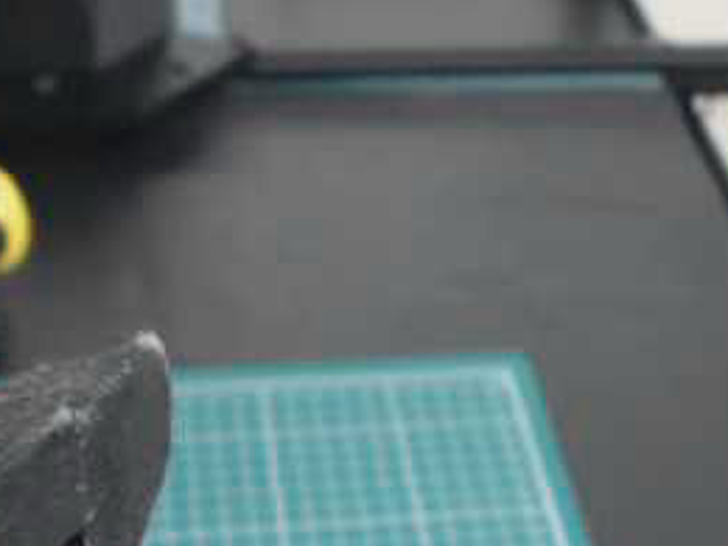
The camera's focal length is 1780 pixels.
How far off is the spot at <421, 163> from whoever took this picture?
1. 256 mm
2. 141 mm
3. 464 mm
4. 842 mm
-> 4.
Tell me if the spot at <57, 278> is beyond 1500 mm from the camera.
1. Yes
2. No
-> 2.
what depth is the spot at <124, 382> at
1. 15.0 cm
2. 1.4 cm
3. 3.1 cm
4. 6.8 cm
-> 1.
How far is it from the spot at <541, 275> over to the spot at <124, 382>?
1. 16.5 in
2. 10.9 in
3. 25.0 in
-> 3.
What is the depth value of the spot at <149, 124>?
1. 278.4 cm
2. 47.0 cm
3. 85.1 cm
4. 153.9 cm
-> 3.
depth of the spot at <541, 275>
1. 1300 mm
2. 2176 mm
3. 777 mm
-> 3.
